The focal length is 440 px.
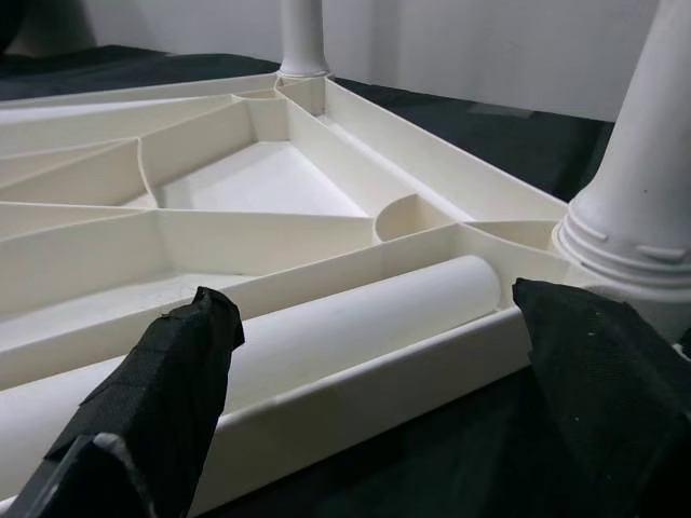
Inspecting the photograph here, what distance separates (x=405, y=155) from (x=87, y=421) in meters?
0.256

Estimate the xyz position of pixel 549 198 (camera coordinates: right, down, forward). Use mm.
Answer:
(89, -25, 197)

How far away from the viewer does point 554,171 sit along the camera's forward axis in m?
0.321

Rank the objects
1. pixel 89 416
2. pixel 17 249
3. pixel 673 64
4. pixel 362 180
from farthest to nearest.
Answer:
pixel 362 180, pixel 17 249, pixel 673 64, pixel 89 416

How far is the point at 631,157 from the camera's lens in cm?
14.2

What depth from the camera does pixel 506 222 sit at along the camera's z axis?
186mm

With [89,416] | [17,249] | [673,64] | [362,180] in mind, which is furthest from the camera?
[362,180]

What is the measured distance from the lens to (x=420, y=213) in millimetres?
220

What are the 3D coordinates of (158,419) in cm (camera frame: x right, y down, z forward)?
(-2.8, 2.4, 6.5)

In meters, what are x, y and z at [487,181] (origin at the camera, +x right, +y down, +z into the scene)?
(0.072, -0.038, 0.229)

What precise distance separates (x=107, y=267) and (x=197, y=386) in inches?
5.96

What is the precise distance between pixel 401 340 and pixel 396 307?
0.039 ft

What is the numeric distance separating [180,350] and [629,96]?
150 mm

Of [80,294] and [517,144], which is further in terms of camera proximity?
[517,144]

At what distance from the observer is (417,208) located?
22.1cm

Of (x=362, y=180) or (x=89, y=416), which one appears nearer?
(x=89, y=416)

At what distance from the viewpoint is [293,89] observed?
37.9 cm

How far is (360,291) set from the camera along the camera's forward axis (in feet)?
0.518

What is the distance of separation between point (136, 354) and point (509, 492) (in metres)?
0.117

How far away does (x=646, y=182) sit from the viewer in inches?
5.53

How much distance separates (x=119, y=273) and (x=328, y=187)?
134mm

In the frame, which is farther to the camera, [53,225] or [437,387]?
[53,225]

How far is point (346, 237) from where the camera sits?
0.204 meters
